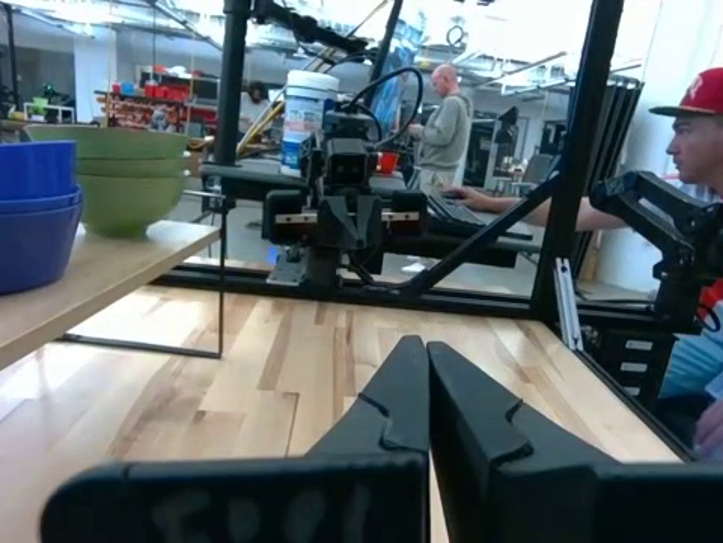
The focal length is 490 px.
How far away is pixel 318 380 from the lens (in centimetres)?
53.0

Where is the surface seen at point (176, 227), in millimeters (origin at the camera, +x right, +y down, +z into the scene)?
(-172, -41, 466)

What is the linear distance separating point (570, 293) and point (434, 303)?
0.222m

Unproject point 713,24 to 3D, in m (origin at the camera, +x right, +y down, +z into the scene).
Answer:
(2.520, -1.766, 3.354)

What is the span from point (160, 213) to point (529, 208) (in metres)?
0.583

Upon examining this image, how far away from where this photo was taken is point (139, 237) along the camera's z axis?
0.410 m

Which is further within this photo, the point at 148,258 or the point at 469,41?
the point at 469,41

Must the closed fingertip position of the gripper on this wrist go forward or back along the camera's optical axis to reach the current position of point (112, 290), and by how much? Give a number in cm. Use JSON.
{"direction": "forward", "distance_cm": 19.3}

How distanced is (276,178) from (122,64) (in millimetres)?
3763

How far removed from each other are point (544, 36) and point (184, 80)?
10.077 feet

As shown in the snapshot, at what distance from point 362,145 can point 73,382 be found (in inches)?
15.18

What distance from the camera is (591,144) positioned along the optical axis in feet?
2.421

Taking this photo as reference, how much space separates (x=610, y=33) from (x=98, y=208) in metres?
0.708

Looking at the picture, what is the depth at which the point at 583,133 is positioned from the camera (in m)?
0.734

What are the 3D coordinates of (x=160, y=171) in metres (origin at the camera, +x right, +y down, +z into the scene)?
(-0.159, -0.079, 0.395)

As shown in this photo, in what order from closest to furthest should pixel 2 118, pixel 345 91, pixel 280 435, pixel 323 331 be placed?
pixel 280 435 → pixel 323 331 → pixel 345 91 → pixel 2 118

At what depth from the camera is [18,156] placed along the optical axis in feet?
0.871

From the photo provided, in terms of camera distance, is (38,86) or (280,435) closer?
(280,435)

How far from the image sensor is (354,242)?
1.749 feet

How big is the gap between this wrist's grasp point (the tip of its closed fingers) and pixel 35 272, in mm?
262

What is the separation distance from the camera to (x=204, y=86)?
395.2 centimetres

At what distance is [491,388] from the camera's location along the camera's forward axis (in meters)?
0.079

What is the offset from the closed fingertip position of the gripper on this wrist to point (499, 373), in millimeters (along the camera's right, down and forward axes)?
(158, 107, 495)

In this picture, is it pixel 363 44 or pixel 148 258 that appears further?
pixel 363 44

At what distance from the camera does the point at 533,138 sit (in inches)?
172.04

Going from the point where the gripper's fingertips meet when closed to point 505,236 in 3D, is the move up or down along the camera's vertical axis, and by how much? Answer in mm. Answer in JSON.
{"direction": "up", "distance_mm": 88}

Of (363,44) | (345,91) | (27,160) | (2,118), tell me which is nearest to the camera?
(27,160)
